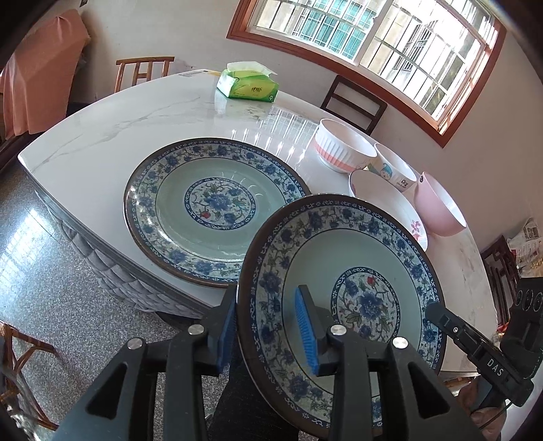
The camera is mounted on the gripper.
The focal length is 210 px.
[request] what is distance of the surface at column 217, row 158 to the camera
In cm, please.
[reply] The surface at column 217, row 158 sits about 23.9 centimetres away.
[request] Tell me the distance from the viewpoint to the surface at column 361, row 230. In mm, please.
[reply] Somewhere near 180 millimetres.
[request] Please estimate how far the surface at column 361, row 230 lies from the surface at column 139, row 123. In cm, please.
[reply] Roughly 35.6 centimetres in a straight line.
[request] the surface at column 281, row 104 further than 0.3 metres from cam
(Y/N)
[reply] Y
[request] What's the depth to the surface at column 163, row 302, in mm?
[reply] Roughly 396 millimetres from the viewpoint.
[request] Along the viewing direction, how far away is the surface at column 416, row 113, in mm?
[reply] I'd estimate 857 millimetres.
